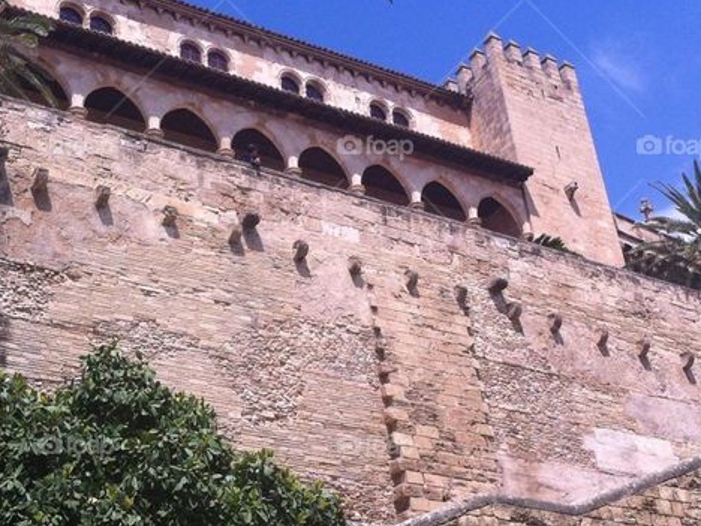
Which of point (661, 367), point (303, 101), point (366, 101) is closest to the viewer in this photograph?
point (661, 367)

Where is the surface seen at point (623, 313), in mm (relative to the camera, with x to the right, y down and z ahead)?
(4769, 886, 21371)

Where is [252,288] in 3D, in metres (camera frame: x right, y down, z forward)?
(-1.35, 0.35, 16.85)

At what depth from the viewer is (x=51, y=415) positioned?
9457 mm

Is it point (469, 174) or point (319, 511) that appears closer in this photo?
point (319, 511)

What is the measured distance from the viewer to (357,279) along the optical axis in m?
18.0

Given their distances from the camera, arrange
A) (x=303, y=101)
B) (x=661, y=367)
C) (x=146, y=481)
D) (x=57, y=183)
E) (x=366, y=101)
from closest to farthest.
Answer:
(x=146, y=481), (x=57, y=183), (x=661, y=367), (x=303, y=101), (x=366, y=101)

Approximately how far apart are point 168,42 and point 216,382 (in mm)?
17290

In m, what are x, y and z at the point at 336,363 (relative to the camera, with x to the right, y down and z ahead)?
(-0.20, 1.38, 16.91)

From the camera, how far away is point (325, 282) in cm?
1767

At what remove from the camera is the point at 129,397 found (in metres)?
10.2

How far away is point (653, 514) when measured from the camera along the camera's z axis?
1331 centimetres

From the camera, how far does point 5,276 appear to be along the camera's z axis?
14773 mm

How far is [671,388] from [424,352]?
551cm

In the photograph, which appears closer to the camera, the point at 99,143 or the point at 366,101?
the point at 99,143

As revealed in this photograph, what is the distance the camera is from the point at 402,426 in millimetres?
16681

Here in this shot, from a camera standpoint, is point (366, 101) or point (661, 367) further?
point (366, 101)

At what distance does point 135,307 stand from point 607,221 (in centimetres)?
2101

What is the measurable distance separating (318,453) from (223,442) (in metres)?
5.82

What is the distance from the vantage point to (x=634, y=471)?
19234 mm

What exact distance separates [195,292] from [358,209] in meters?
3.64

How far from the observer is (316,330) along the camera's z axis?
17070 millimetres

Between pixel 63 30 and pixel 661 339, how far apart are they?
14.0 meters
